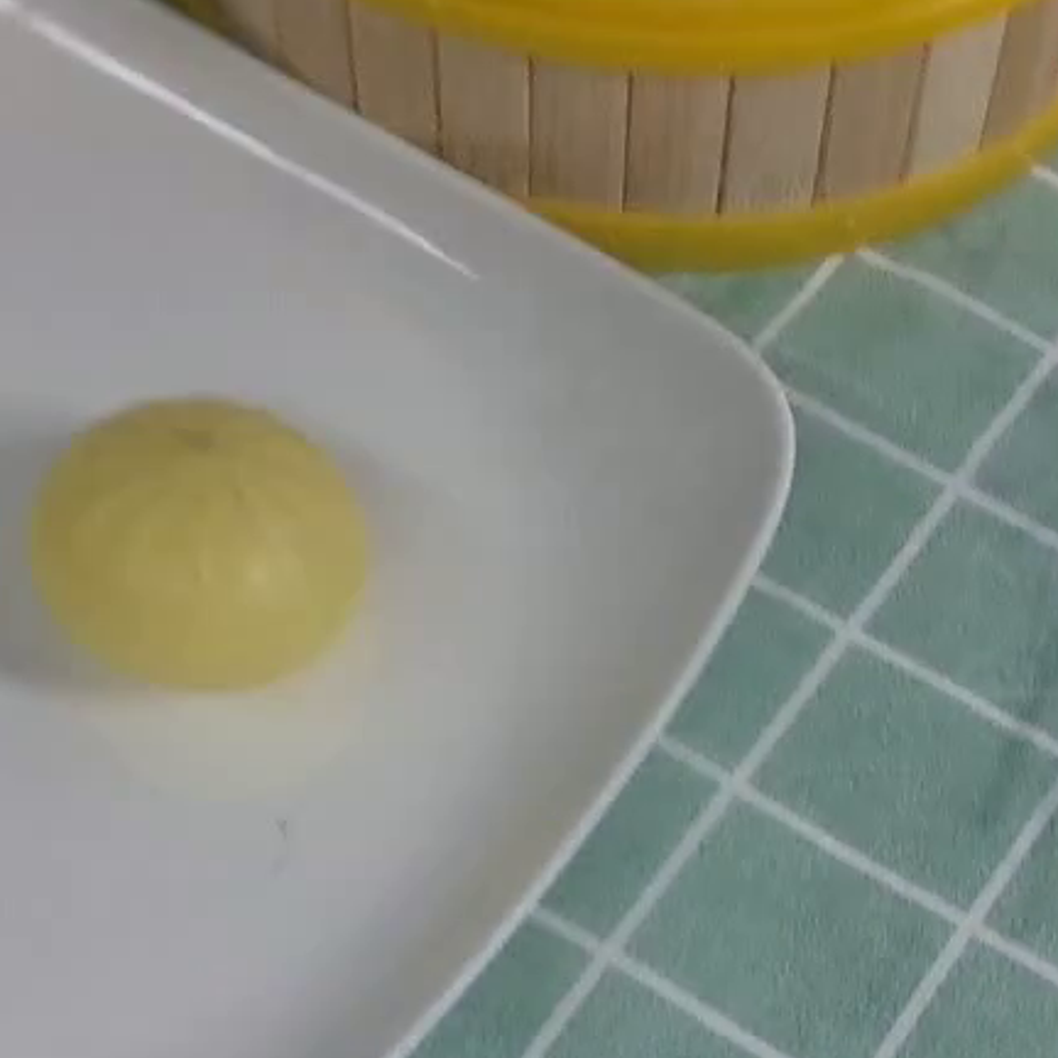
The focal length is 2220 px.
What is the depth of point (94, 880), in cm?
37.5
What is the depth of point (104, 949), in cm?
36.9
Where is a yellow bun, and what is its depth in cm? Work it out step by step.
Location: (197, 530)
Endpoints: (30, 544), (366, 544)
Size in the image = 366 - 30 = 336 px
Real size ≈ 5.5 cm
Depth = focal length * real size / size in the image = 2220 * 5.5 / 336 = 36.3 cm
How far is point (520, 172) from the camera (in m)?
0.432
